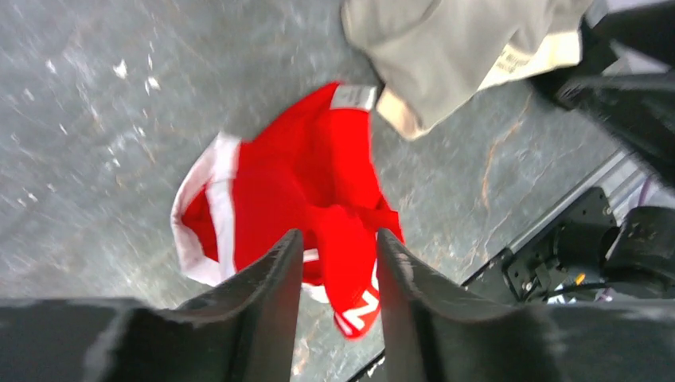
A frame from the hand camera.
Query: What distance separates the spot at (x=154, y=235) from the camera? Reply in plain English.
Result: 28.5 cm, roughly.
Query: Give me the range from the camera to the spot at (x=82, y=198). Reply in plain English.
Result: Roughly 26.8 cm.
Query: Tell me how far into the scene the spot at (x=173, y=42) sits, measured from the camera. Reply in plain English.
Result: The depth is 29.1 cm.
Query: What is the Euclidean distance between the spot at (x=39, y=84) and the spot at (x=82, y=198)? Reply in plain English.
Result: About 9.1 cm, straight-line.
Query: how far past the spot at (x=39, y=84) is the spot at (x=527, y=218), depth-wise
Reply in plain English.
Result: 17.0 cm, approximately.
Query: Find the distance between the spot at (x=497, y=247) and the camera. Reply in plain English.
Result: Estimated at 41.2 cm.
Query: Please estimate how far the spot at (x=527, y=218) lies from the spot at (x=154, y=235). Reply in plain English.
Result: About 41.4 cm.
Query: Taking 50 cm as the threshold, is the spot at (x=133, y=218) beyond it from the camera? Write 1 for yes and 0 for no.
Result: 0
